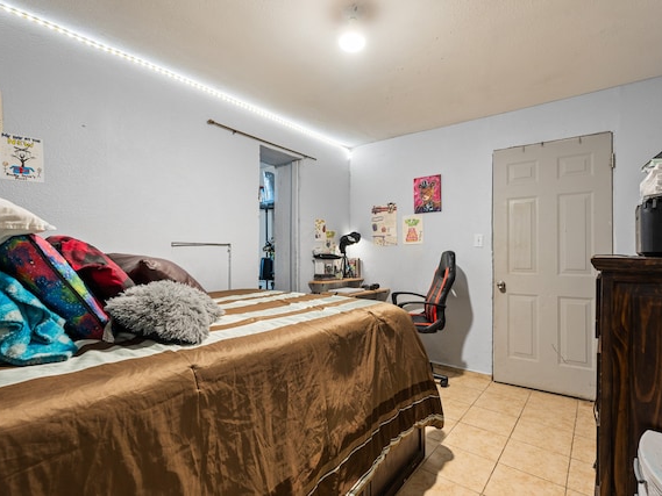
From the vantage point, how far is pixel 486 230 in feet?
10.2

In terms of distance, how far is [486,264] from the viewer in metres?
3.10

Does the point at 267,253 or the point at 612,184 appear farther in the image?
the point at 267,253

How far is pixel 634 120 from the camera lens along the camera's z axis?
2.44 metres

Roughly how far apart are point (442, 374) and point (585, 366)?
1.17m

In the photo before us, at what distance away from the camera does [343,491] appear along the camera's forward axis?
1199 millimetres

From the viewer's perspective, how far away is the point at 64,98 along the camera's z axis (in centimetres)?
196

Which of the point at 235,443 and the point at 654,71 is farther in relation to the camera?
the point at 654,71

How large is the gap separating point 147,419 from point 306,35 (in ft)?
6.86

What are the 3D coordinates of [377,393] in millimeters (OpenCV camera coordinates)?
(214, 662, 1469)

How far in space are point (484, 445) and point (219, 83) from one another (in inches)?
125

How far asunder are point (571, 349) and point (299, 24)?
3172 mm

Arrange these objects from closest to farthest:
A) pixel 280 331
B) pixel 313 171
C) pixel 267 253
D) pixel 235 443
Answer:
pixel 235 443
pixel 280 331
pixel 313 171
pixel 267 253

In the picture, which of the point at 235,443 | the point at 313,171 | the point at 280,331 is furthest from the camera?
the point at 313,171

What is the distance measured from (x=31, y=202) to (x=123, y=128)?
710 mm

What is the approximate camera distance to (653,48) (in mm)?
2028

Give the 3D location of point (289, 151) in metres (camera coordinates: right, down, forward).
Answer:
(-0.43, -0.99, 3.35)

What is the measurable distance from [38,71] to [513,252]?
12.0 feet

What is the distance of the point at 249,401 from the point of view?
981 millimetres

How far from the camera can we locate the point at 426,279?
3485 mm

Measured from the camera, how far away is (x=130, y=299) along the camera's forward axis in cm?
110

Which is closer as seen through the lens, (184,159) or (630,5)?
(630,5)

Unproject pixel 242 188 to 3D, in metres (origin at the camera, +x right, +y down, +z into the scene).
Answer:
(-0.79, -0.53, 2.92)
